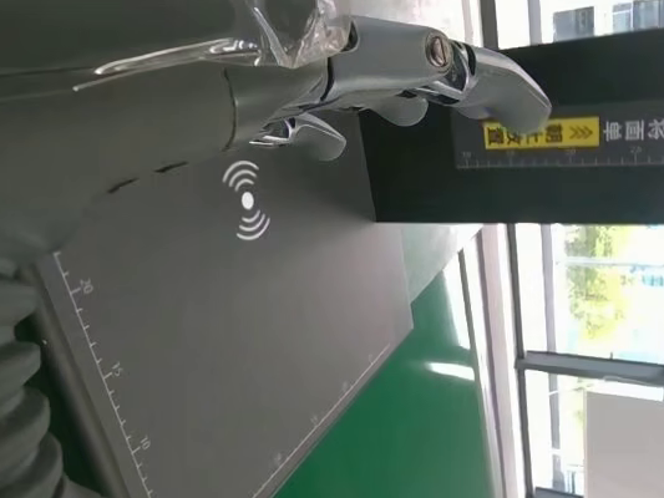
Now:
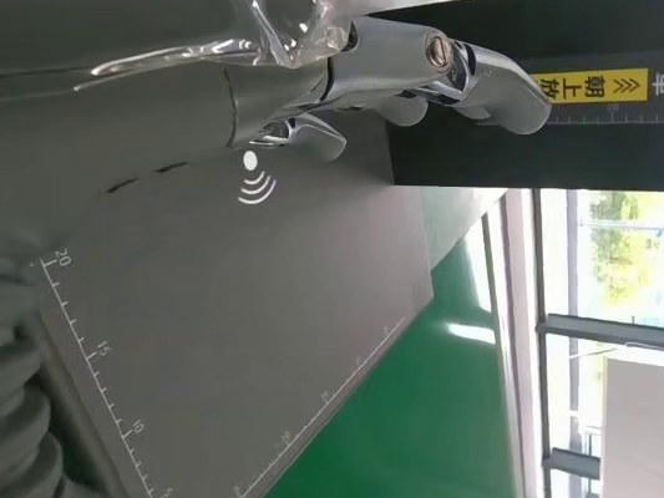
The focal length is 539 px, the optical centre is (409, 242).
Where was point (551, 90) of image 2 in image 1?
[516, 136]
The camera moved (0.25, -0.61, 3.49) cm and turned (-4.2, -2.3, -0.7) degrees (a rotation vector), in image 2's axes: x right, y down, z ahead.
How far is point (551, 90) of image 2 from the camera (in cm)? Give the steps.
In image 1: (516, 136)
Lens distortion: small
Corrected for the turn = (516, 136) rotated by (4.2, 2.3, 0.7) degrees = (542, 95)
Shift in x = 542 − 551 = -9 px, too small to triangulate
Depth by eye ≈ 35.5 cm
